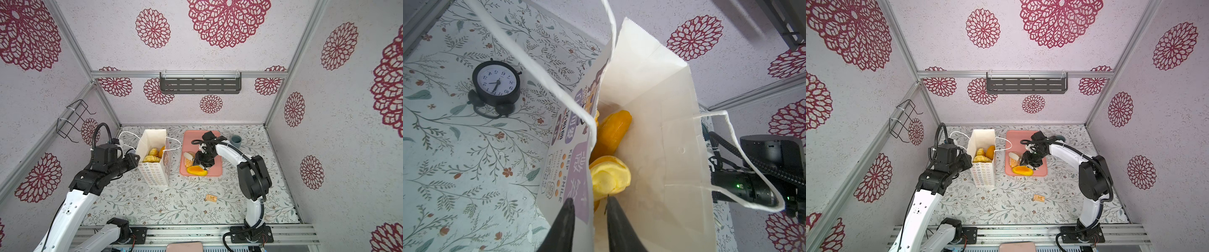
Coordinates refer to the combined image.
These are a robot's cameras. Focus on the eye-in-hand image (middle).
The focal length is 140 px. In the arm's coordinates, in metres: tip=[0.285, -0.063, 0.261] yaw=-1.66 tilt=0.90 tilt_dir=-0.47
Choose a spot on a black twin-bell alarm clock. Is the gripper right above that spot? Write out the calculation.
Black twin-bell alarm clock: pixel (496, 86)
Spot straight below the gripper: (590, 205)
Error right in the image: about -0.119 m
Error up in the image: about 0.194 m
Image right, in the arm's axes = (cos(yaw), sin(yaw)) = (cos(-1.66), sin(-1.66)) = (-0.089, -0.996)
Image up, in the arm's axes = (-sin(yaw), cos(yaw)) = (0.996, -0.089)
Move = error right * image right + error up * image up = -0.119 * (-0.089, -0.996) + 0.194 * (0.996, -0.089) = (0.204, 0.101) m
Goal = tip + move = (0.285, -0.063) + (0.204, 0.101) = (0.489, 0.038) m
Length of the move = sqrt(0.204^2 + 0.101^2) = 0.228 m
Lined up (within 0.02 m)? 0.228 >= 0.02, so no
